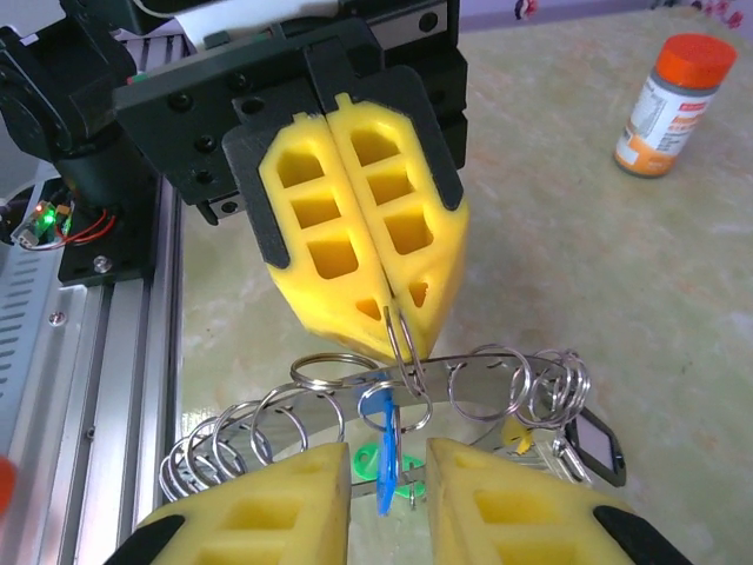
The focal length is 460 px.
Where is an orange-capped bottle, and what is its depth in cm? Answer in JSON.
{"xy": [694, 64], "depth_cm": 34.2}
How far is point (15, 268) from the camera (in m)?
0.36
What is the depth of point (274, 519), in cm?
7.2
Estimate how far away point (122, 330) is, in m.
0.33
